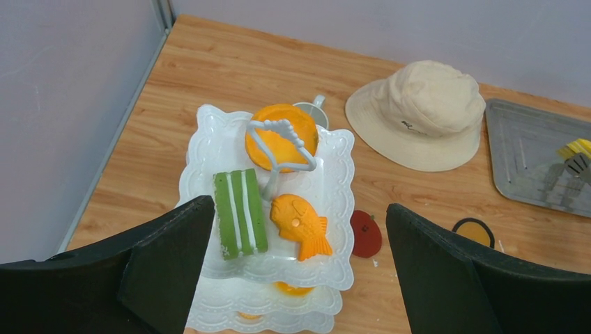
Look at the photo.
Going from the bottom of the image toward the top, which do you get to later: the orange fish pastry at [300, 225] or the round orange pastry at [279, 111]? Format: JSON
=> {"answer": "the round orange pastry"}
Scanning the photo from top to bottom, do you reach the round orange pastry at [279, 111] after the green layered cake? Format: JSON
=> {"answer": "no"}
